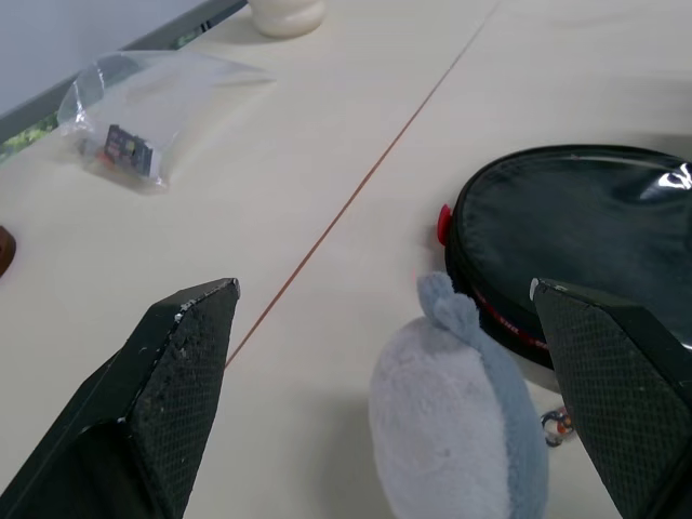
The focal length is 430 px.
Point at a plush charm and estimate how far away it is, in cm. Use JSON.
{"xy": [462, 451], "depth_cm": 12.5}
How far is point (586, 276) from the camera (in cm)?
24.1
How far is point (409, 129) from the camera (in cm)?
37.5
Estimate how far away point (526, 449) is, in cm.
12.6
